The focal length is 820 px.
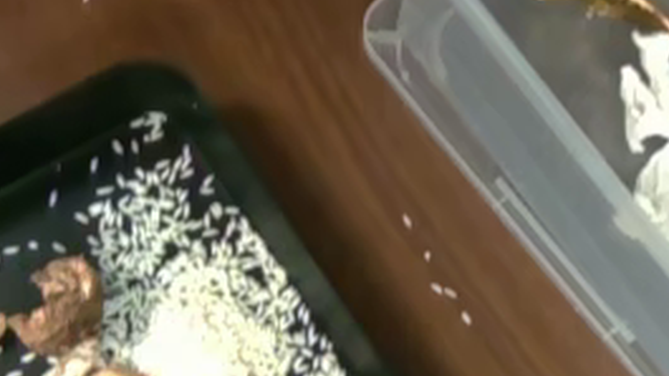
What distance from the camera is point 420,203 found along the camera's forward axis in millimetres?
401

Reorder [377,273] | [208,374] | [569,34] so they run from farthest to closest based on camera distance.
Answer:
[569,34], [377,273], [208,374]

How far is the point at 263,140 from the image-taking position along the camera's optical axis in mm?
402

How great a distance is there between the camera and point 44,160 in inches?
15.05

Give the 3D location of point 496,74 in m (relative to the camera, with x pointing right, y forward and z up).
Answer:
(0.068, 0.339, 0.047)

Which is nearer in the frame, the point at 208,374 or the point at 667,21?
the point at 208,374

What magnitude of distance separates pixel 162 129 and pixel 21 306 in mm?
98

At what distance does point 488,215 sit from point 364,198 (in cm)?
6.2

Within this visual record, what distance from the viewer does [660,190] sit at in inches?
15.81

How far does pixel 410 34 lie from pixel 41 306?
21.2 centimetres

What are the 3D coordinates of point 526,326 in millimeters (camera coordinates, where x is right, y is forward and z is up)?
(94, 390, -68)

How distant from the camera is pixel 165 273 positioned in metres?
0.377

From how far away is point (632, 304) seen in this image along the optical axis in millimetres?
376

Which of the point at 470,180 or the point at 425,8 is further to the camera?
the point at 470,180

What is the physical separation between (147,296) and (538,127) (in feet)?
0.608

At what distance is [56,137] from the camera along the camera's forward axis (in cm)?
37.7

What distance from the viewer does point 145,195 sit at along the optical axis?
15.18 inches

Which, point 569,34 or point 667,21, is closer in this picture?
point 667,21

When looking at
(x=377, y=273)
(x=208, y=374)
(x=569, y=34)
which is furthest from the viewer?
(x=569, y=34)

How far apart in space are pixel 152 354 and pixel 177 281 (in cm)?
3.3

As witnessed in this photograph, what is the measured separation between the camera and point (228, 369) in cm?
36.7

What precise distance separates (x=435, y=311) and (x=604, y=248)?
0.085 m

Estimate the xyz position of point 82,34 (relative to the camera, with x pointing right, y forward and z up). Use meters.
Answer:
(-0.117, 0.409, 0.072)
